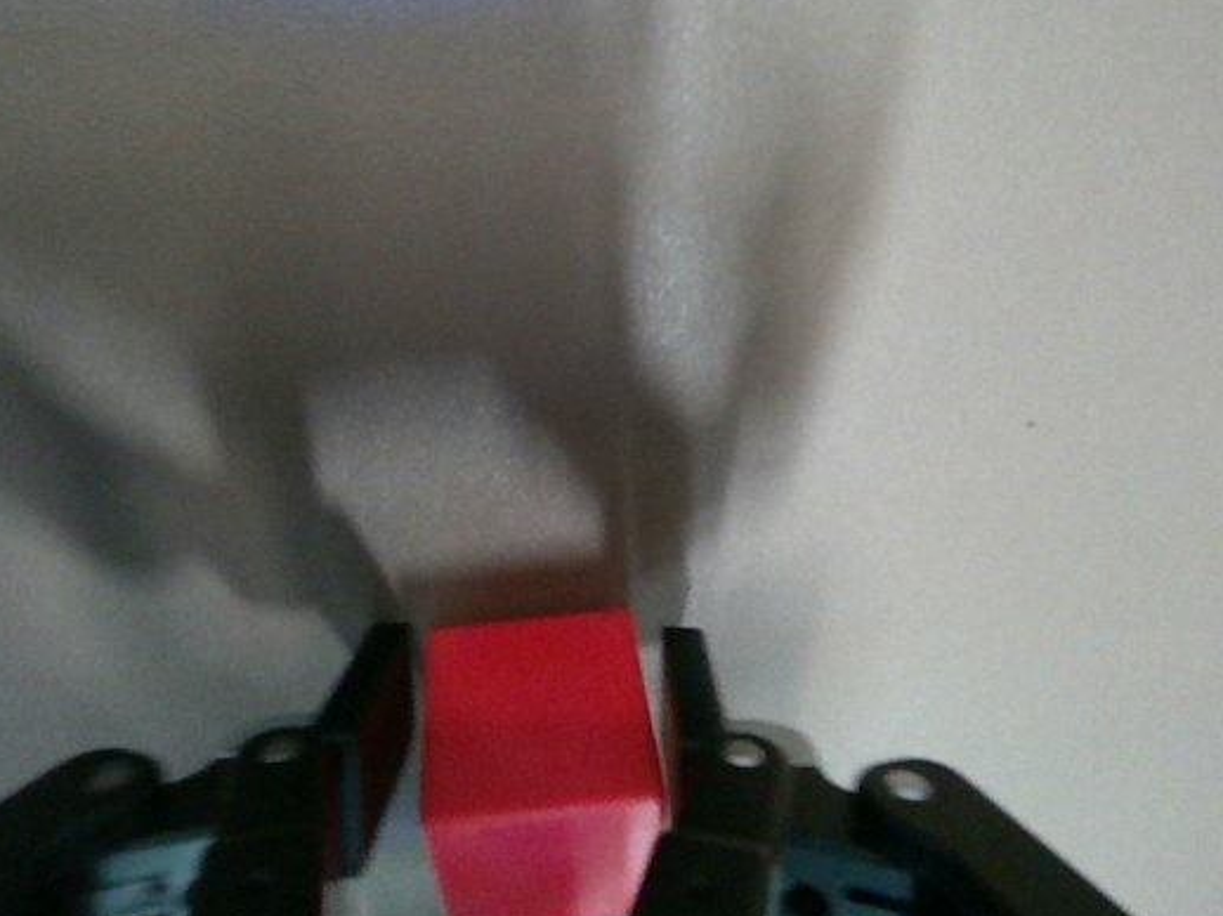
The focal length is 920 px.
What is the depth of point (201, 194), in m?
0.11
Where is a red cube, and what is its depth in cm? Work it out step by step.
Position in the image: (541, 756)
Opposite edges: (423, 786), (658, 760)
Span in pixels = sqrt((658 - 423)**2 + (786 - 760)**2) = 236 px
Physical span ~ 3.1 cm
Depth = focal length * physical span / span in pixels = 920 * 3.1 / 236 = 12.1 cm
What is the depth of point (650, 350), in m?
0.13
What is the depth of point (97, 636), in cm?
14.6
